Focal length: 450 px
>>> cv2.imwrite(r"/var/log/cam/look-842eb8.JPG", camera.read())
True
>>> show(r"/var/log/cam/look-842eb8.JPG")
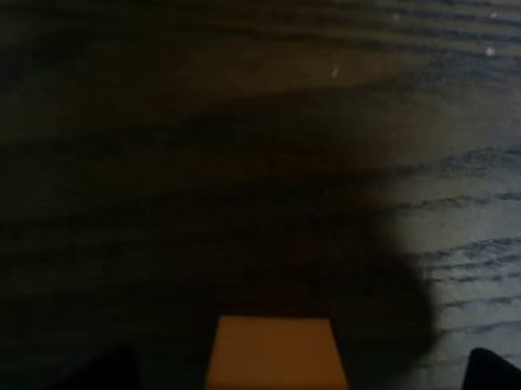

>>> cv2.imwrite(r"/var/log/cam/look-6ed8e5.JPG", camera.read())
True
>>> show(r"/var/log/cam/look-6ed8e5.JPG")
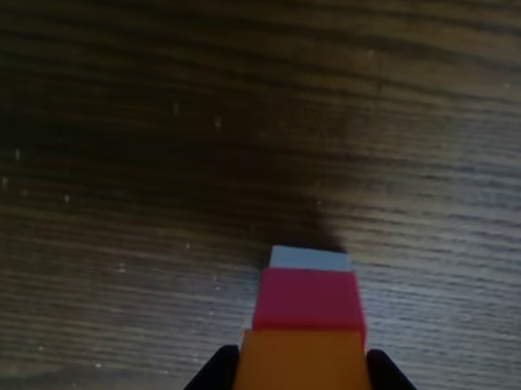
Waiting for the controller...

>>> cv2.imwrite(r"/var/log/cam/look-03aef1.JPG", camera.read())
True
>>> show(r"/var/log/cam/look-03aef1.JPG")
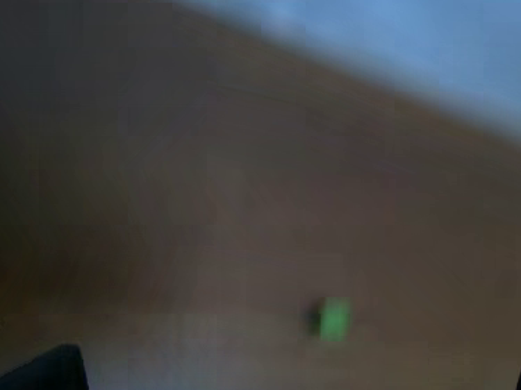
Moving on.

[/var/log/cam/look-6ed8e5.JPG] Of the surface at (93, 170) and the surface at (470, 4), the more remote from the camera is the surface at (93, 170).
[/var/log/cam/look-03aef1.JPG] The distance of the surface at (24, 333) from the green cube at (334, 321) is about 276 mm.
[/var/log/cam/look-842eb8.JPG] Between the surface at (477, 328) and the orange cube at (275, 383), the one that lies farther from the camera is the surface at (477, 328).
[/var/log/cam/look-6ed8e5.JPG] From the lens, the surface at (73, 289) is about 161 mm away.
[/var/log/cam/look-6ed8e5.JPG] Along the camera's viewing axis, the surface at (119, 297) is 161 mm out.
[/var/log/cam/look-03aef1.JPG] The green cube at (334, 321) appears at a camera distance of 454 mm.
